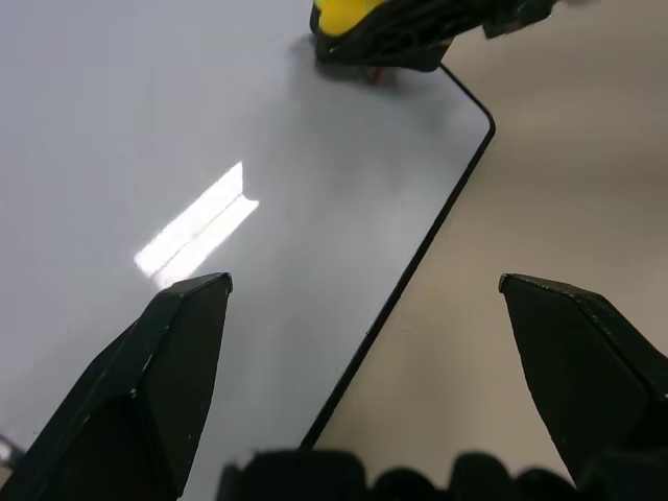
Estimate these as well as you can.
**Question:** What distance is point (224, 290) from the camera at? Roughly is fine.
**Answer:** 100 mm

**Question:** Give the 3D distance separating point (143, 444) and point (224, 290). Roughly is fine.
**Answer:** 43 mm

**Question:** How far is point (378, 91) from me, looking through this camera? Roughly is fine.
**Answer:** 219 mm

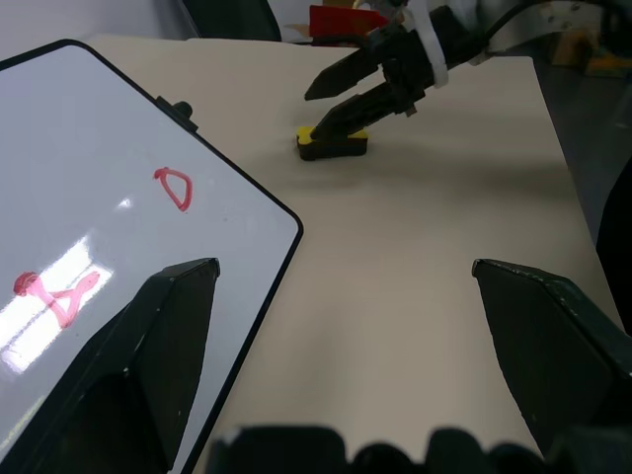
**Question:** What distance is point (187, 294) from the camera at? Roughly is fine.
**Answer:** 79 mm

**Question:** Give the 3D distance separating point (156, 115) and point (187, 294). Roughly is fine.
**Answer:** 201 mm

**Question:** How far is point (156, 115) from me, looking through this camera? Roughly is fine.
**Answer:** 243 mm

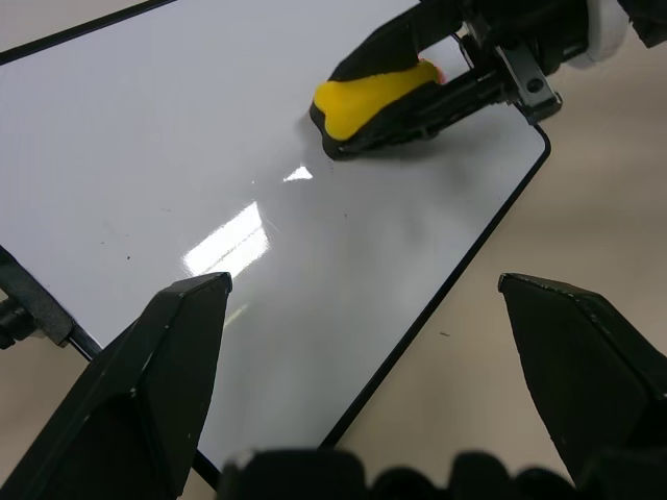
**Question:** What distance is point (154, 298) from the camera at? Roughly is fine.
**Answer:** 78 mm

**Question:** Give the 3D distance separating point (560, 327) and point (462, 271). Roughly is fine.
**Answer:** 131 mm

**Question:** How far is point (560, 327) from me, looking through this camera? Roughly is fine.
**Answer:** 79 mm

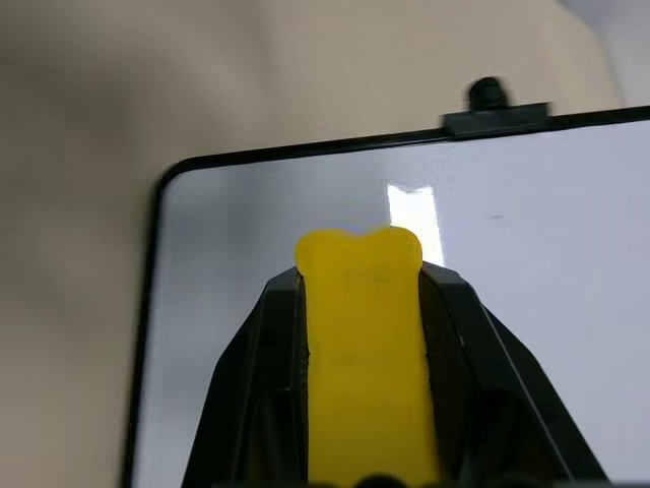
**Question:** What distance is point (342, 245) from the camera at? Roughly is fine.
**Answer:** 92 mm

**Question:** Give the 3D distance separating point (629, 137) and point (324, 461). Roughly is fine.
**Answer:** 122 mm

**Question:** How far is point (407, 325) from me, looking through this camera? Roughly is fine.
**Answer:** 85 mm

